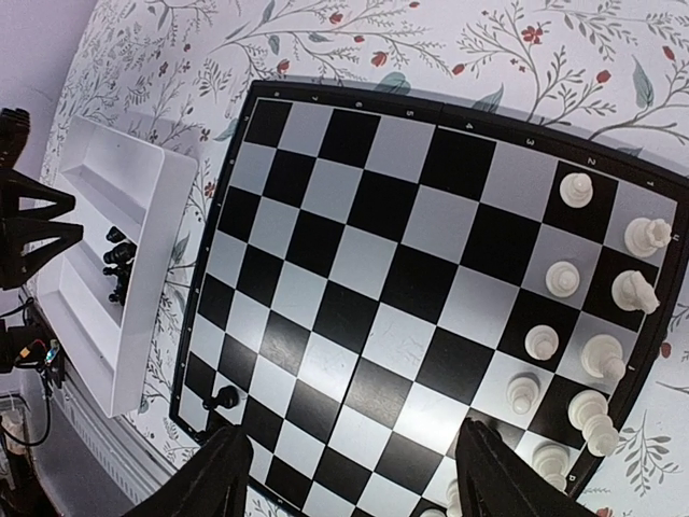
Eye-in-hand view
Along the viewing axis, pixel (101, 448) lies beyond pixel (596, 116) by 21.5 cm.
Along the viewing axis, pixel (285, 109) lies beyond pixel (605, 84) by 7.2 cm.
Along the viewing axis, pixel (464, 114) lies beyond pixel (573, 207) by 2.7 cm.
